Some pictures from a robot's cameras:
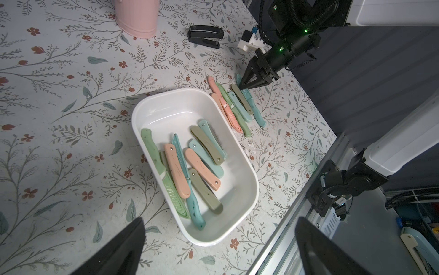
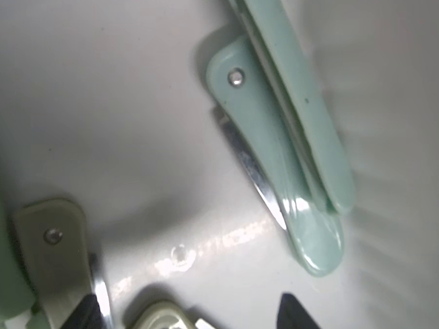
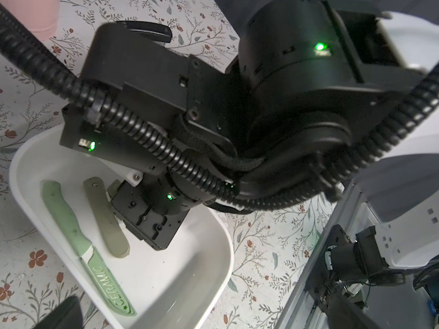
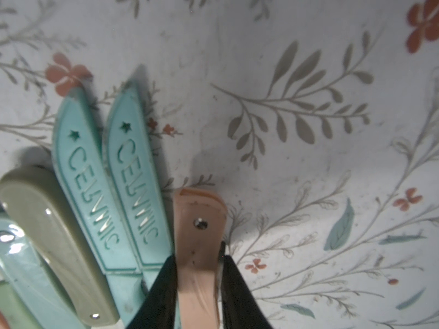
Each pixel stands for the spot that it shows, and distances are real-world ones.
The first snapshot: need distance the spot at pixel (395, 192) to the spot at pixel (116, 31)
1.057 m or so.
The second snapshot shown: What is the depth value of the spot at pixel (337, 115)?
The spot at pixel (337, 115) sits about 0.138 m away.
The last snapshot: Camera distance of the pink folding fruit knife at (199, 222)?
0.078 m or so.
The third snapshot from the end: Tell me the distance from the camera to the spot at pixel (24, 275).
It's about 0.108 m away.
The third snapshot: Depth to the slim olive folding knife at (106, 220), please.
I'd say 0.302 m.
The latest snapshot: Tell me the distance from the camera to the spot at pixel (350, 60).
I'd say 0.074 m.
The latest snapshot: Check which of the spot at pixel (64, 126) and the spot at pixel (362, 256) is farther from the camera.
The spot at pixel (362, 256) is the farther one.
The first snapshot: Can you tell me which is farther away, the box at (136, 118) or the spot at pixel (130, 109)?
The spot at pixel (130, 109), by depth.
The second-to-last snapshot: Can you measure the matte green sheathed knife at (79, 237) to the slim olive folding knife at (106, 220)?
They're about 0.035 m apart.
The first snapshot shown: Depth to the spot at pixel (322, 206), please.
Roughly 0.423 m.
